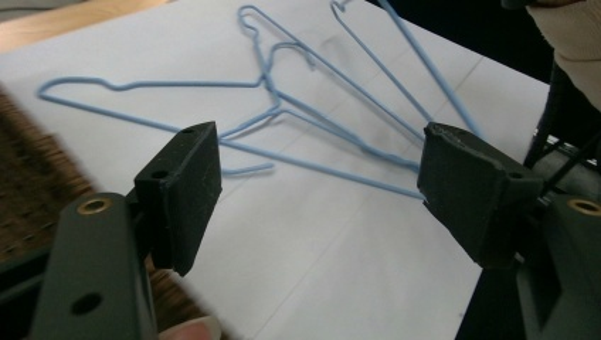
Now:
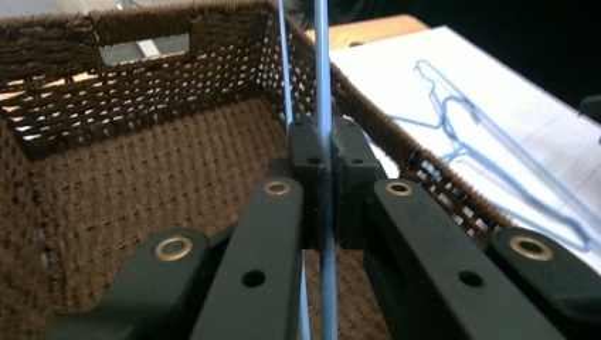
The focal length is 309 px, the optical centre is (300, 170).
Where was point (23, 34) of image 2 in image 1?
out of view
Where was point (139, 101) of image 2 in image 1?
out of view
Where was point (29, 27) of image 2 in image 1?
out of view
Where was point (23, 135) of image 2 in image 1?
out of view
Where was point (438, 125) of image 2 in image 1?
[258, 81]
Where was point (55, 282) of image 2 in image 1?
out of view
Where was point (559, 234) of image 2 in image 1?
[400, 187]
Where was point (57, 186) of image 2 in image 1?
out of view
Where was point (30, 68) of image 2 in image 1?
out of view
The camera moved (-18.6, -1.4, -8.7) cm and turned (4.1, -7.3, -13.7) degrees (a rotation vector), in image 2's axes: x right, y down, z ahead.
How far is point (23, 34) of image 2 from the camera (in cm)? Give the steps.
Same point in image 1: out of view, so can't triangulate
Estimated depth ~ 23.0 cm
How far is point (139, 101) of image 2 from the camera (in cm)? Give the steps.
Same point in image 1: out of view, so can't triangulate
Estimated depth ~ 32.1 cm
